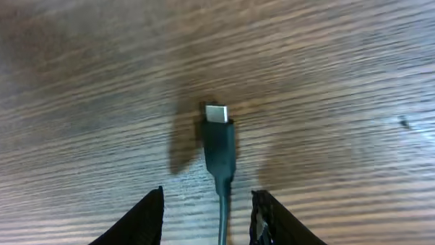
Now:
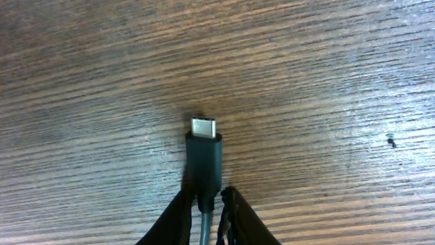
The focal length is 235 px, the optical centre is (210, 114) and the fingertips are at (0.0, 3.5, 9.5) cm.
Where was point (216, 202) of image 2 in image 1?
[233, 187]
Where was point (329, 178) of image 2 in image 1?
[344, 163]
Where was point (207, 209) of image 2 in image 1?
[224, 193]
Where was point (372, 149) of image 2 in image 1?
[385, 132]
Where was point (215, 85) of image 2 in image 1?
[229, 74]
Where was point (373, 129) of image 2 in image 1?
[385, 112]
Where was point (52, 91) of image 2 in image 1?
[91, 86]
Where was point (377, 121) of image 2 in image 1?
[388, 103]
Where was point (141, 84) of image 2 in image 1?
[165, 76]
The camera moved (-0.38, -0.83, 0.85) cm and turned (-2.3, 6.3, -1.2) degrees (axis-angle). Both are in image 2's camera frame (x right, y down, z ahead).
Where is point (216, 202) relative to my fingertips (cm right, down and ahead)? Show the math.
Match in image 1: (233, 187)
Lens distortion: small
Without the rotation = (233, 187) rotated by (2.3, -6.3, 1.2) degrees = (206, 177)
Disparity in y = 177 - 202 = -25 px
Pixels from centre = 177 - 114 = 63 px
Depth = (focal length × move down - pixels from centre × move ahead) / disparity = (235 × (-0.83) - 63 × 0.85) / (-25) = (-195.05 - 53.55) / (-25) = -248.6 / (-25) = 9.9 cm
Right of the camera = (x - centre x) × depth / focal length = (216 - 210) × 9.9 / 235 = 0.3 cm
Down from the camera = (y - centre y) × depth / focal length = (202 - 114) × 9.9 / 235 = 3.7 cm
Offset = (right, down, depth) - fingertips = (0.3, 3.7, 9.9) - (0.0, 3.5, 9.5) = (0.3, 0.2, 0.4) cm
Between the fingers? yes
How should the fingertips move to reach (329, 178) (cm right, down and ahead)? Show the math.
Match in image 1: (344, 163)
Lens distortion: small
Without the rotation = (344, 163) rotated by (2.3, -6.3, 1.2) degrees = (310, 153)
Disparity in y = 153 - 178 = -25 px
Pixels from centre = 153 - 114 = 39 px
Depth = (focal length × move down - pixels from centre × move ahead) / disparity = (235 × (-0.83) - 39 × 0.85) / (-25) = (-195.05 - 33.15) / (-25) = -228.2 / (-25) = 9.1 cm
Right of the camera = (x - centre x) × depth / focal length = (329 - 210) × 9.1 / 235 = 4.6 cm
Down from the camera = (y - centre y) × depth / focal length = (178 - 114) × 9.1 / 235 = 2.5 cm
Offset = (right, down, depth) - fingertips = (4.6, 2.5, 9.1) - (0.0, 3.5, 9.5) = (4.6, -1.0, -0.4) cm
Between the fingers? maybe
